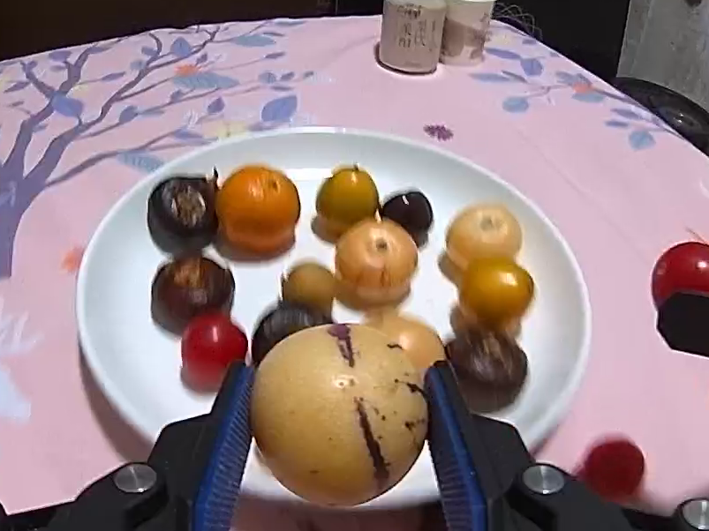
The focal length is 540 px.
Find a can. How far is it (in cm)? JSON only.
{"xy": [411, 26], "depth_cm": 52.0}
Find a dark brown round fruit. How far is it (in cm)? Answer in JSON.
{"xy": [191, 285], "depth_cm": 25.3}
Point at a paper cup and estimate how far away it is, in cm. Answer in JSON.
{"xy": [470, 2], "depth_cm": 52.8}
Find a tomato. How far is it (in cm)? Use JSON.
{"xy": [690, 265], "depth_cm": 13.9}
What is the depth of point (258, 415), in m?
0.11
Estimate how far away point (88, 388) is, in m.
0.23
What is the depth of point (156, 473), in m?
0.08
